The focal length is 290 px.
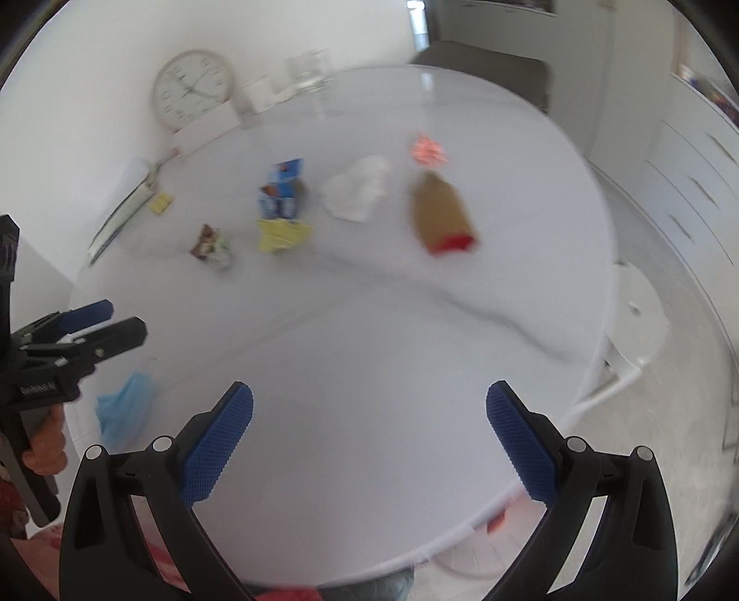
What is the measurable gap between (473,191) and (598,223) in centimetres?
17.4

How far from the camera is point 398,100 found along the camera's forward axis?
0.485m

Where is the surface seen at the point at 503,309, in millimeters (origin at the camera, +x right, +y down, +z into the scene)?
(123, 4, 242)

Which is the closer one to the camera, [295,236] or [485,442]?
[485,442]

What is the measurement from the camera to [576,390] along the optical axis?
0.630 feet

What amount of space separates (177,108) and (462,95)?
76.2cm

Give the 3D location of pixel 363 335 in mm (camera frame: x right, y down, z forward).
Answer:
(-5, 28, 257)

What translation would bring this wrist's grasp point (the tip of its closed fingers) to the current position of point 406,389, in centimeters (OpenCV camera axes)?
(3.0, 3.4, 9.8)

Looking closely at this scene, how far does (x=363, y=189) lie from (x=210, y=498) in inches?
15.07

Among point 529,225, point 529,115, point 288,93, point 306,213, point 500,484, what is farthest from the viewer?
point 288,93

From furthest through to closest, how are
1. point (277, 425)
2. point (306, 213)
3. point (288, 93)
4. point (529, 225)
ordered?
1. point (288, 93)
2. point (306, 213)
3. point (529, 225)
4. point (277, 425)

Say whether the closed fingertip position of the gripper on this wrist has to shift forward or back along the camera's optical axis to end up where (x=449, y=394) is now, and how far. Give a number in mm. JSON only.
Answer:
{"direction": "forward", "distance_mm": 89}

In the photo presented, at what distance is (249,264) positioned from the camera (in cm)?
33.1

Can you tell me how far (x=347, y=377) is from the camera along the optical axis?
9.52 inches

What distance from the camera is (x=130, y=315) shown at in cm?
34.7

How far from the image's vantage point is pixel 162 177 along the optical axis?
23.37 inches

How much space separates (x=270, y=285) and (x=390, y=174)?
21.4 cm

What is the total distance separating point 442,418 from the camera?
0.210 m

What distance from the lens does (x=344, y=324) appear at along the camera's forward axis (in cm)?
26.6

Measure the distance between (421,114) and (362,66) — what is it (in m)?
0.520

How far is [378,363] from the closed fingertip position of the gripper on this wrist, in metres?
0.114

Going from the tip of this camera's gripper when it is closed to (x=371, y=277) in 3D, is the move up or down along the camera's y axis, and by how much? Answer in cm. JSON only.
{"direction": "up", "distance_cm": 6.4}

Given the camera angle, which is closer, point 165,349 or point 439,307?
point 439,307

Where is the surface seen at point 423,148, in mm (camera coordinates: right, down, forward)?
(75, -215, 346)

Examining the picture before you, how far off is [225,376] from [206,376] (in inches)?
1.15

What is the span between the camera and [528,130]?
1.219 ft

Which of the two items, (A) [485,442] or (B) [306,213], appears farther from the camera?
(B) [306,213]
